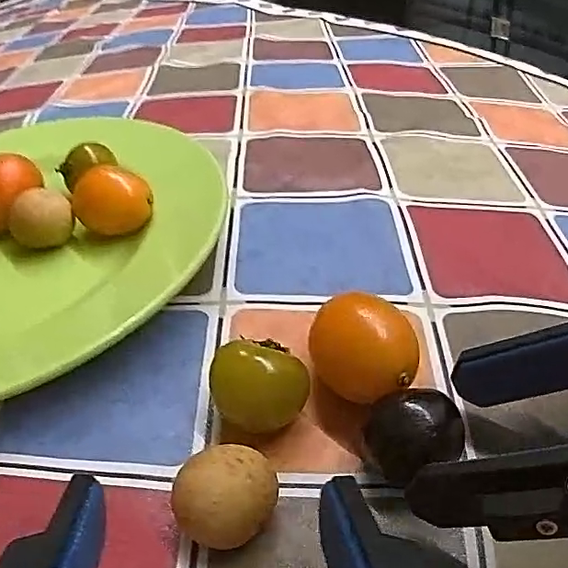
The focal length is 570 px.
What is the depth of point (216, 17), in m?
0.56
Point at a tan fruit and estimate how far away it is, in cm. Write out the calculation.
Position in the image: (225, 495)
Edges: (170, 498), (278, 498)
Size in the image = 278 - 170 = 108 px
Real size ≈ 2.6 cm
Depth = focal length * real size / size in the image = 570 * 2.6 / 108 = 13.7 cm
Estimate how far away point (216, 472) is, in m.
0.13
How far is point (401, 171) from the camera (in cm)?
27.0
